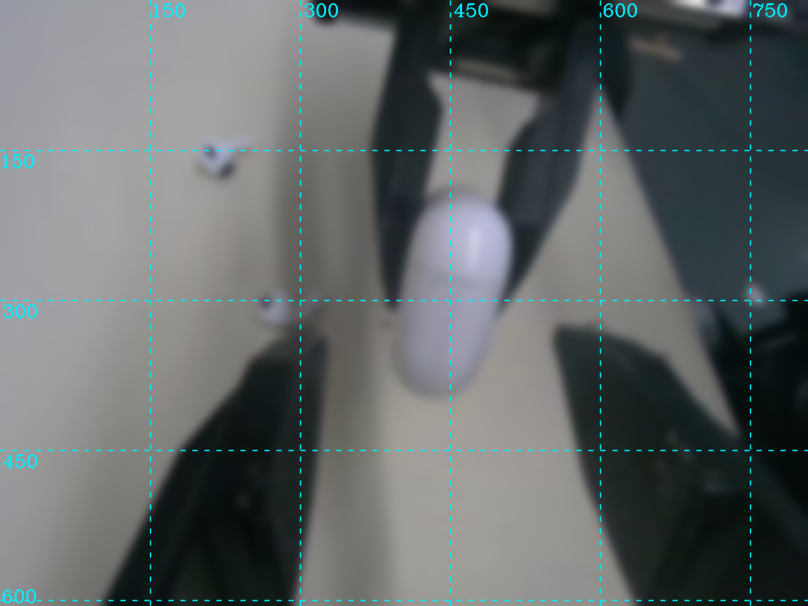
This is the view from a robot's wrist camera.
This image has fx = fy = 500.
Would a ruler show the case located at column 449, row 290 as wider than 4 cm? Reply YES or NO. NO.
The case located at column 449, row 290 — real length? The true length of the case located at column 449, row 290, not its pixel size, is 4.2 cm.
